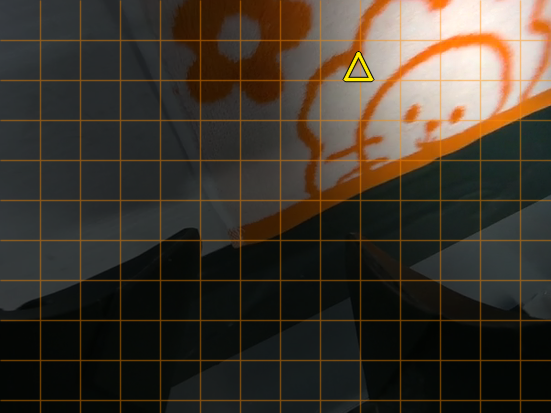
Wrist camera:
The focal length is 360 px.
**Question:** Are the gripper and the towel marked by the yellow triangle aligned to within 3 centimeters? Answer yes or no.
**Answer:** no

